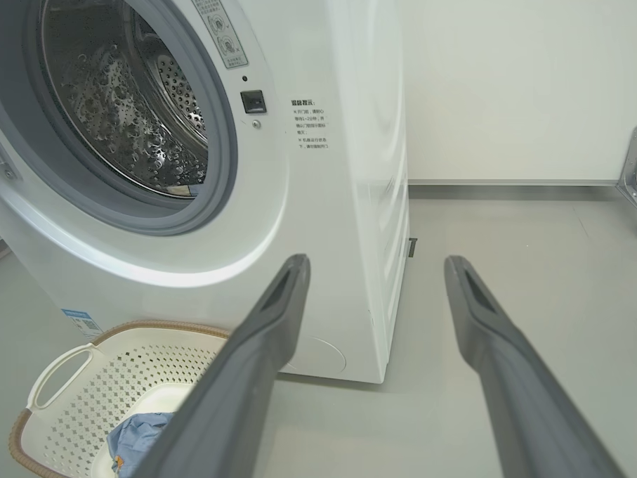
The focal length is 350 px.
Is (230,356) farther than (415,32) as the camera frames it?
No

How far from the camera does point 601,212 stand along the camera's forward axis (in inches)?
33.44

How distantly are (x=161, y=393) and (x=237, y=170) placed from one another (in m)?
0.468

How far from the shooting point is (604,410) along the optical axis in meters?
0.465

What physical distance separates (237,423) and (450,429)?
1.794 ft

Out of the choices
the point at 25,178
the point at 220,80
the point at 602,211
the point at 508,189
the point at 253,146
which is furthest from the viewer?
the point at 508,189

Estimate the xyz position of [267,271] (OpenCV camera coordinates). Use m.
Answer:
(-0.064, 0.041, 0.451)

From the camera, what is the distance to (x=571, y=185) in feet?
2.932

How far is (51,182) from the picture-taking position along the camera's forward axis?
0.492 m

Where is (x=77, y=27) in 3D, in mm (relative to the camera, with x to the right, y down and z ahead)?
(-354, -312, 529)

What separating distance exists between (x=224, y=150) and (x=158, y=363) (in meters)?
0.438

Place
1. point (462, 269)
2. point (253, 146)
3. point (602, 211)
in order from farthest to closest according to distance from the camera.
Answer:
point (602, 211) → point (253, 146) → point (462, 269)

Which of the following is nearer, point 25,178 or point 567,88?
point 25,178

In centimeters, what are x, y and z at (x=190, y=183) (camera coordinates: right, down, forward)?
(-22.1, -9.7, 63.3)

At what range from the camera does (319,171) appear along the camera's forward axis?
34.3 cm

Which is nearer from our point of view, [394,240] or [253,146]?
[253,146]

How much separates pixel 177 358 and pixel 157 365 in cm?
4.9

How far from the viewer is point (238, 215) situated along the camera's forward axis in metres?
0.435

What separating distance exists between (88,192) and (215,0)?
33.8 cm

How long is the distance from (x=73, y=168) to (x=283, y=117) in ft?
1.172

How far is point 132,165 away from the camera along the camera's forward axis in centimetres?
59.3

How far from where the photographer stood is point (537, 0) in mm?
674

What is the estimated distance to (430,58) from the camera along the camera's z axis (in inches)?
31.62
